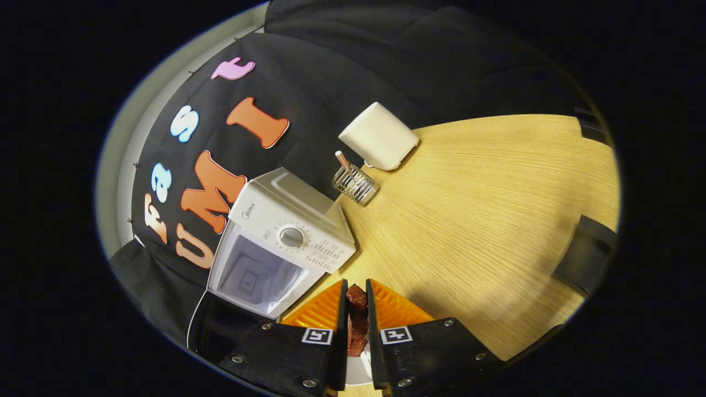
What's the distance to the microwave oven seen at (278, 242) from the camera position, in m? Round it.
0.27 m
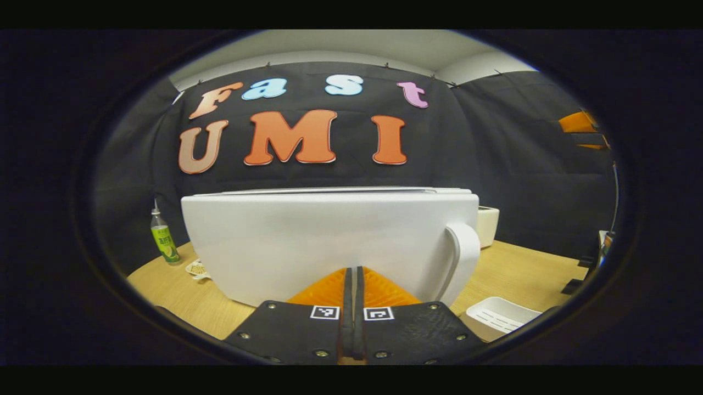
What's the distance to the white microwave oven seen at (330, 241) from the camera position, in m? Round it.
0.14 m
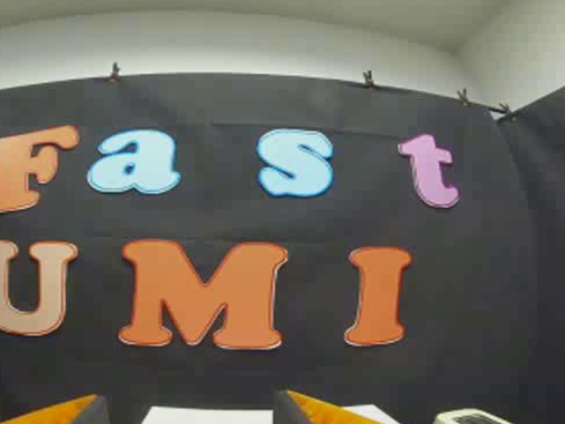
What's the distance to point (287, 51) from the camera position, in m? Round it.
1.60 m
